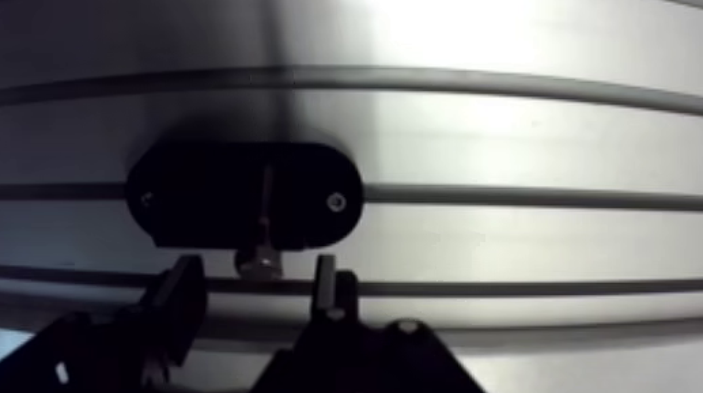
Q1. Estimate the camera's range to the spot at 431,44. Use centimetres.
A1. The spot at 431,44 is at a depth of 19.5 centimetres.

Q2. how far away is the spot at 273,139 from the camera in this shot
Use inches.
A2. The spot at 273,139 sits 8.4 inches from the camera.

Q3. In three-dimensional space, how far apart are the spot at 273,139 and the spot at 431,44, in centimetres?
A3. As the crow flies, the spot at 273,139 to the spot at 431,44 is 7.5 centimetres.

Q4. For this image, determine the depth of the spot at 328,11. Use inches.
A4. The spot at 328,11 has a depth from the camera of 7.5 inches.

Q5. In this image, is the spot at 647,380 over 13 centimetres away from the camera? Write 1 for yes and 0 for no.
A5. 1

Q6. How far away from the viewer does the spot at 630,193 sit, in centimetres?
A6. From the lens, the spot at 630,193 is about 22.5 centimetres away.

